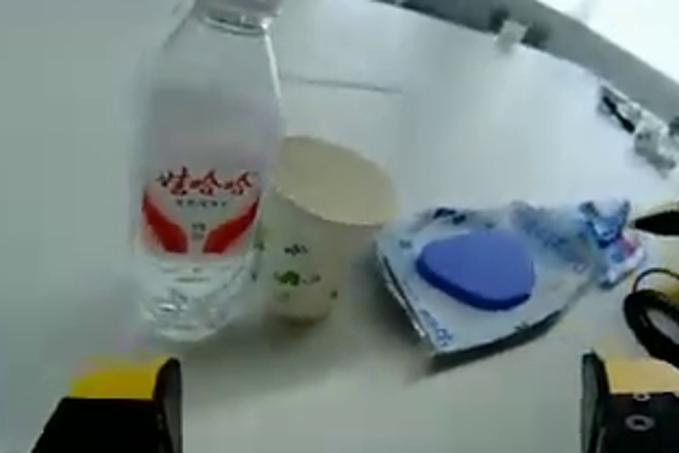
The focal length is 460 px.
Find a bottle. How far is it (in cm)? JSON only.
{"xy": [210, 173], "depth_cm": 15.3}
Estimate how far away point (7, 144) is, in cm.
25.9
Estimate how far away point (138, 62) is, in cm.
43.6
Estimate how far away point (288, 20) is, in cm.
76.0
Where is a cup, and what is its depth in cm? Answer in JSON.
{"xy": [323, 225], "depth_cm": 19.7}
